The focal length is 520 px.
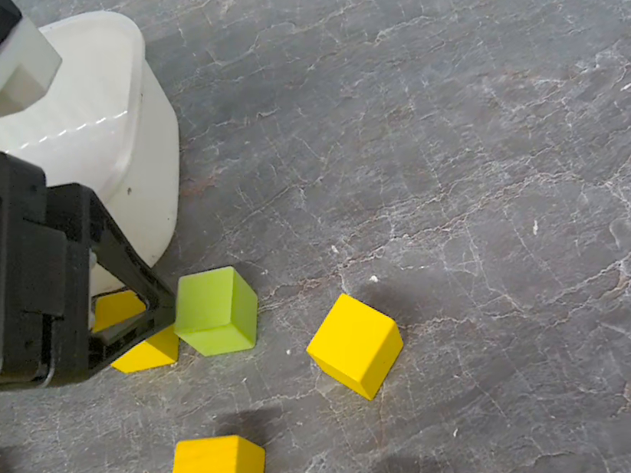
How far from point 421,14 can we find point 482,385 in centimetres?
24.9

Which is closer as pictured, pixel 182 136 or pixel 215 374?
pixel 215 374

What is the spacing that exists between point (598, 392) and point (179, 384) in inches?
8.18

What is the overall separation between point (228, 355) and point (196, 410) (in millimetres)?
30

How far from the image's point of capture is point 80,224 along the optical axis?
0.676 ft

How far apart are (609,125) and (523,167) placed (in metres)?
0.05

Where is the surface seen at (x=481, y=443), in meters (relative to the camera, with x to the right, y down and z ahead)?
(0.074, 0.085, 0.212)

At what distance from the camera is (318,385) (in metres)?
0.25

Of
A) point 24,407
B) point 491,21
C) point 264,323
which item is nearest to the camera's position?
point 264,323

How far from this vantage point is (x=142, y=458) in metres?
0.26

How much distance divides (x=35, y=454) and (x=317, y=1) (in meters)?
0.34

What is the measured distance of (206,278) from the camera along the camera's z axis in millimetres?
269

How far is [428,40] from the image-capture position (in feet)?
1.16

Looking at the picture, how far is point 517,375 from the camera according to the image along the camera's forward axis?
0.22 m

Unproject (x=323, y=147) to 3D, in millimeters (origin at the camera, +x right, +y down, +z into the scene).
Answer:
(7, -50, 331)

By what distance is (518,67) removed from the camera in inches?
12.47

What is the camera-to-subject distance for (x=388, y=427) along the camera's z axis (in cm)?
23.0

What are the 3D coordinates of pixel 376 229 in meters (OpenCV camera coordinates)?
(0.035, -0.003, 0.288)

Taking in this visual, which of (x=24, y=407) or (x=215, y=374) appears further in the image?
(x=24, y=407)

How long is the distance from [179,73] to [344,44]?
126 millimetres

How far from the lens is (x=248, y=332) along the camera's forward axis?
265mm

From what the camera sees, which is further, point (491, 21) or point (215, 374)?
point (491, 21)

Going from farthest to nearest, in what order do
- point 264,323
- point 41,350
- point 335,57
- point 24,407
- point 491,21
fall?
point 335,57 > point 491,21 > point 24,407 > point 264,323 > point 41,350
